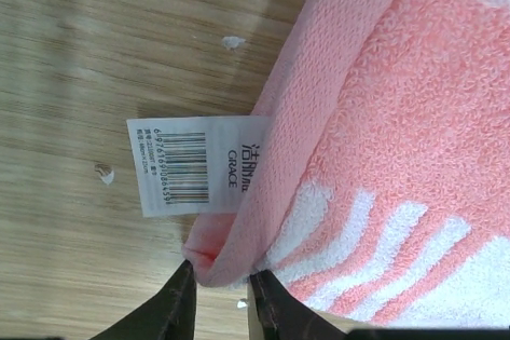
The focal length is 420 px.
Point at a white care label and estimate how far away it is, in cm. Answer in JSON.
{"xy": [195, 162], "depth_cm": 11.9}
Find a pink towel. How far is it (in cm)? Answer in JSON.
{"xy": [411, 200], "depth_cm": 12.4}
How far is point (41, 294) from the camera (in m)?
0.16
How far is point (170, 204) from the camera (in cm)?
13.0
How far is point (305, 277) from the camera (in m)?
0.15
